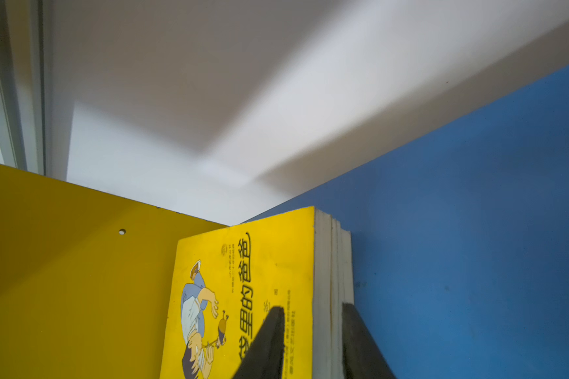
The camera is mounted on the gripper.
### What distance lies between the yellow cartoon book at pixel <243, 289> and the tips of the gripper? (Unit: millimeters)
Close to 83 mm.

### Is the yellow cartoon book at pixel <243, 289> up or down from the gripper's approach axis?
Go down.

